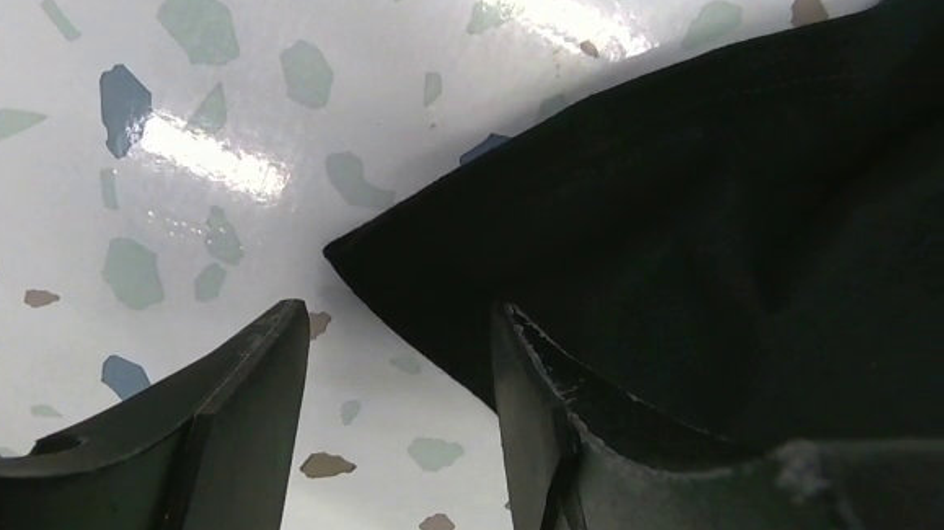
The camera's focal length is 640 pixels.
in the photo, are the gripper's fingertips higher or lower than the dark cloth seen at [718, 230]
lower
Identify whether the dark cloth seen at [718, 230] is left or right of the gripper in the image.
right
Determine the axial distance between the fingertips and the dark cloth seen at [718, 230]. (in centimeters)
1.8
